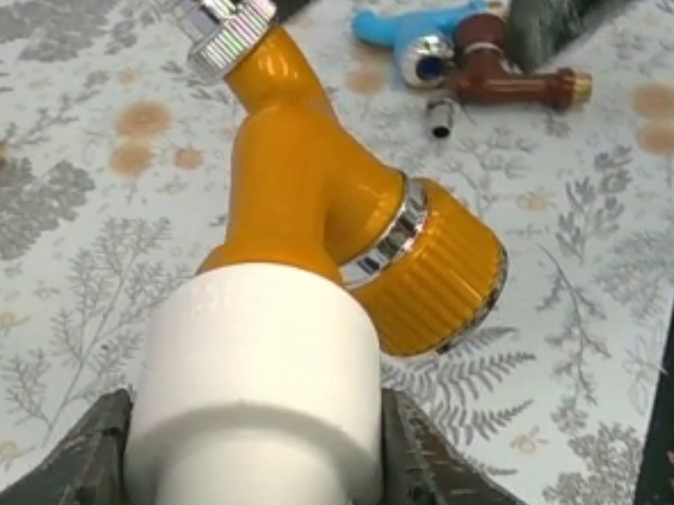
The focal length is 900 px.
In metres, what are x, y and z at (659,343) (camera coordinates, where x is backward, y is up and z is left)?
(-0.495, -0.050, -0.174)

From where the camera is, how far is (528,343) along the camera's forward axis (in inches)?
19.49

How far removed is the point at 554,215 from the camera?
1.840 ft

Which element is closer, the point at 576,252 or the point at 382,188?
the point at 382,188

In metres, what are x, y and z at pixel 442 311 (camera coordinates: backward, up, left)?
(-0.200, -0.013, -0.023)

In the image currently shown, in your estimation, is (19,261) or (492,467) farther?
(19,261)

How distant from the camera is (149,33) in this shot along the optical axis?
696 millimetres

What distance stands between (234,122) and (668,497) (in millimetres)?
362

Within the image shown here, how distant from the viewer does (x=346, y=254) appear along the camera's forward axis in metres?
0.19

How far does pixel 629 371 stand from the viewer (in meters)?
0.48

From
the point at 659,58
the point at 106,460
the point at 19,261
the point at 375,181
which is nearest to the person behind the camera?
the point at 106,460

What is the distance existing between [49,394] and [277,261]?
0.37 m

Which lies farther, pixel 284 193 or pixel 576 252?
pixel 576 252

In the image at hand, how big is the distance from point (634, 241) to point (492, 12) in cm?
21.6

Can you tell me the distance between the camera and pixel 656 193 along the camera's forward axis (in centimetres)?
57.3

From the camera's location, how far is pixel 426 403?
18.47 inches

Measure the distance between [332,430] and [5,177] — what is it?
52.7 centimetres

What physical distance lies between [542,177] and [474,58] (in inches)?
3.88

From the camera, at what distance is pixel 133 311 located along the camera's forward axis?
51.0 cm

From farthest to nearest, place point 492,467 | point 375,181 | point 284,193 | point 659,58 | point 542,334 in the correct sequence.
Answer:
point 659,58 → point 542,334 → point 492,467 → point 375,181 → point 284,193

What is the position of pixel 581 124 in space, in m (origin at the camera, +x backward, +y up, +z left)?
(-0.618, 0.085, -0.163)

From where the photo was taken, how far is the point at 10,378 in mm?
478

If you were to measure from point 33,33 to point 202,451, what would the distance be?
659mm
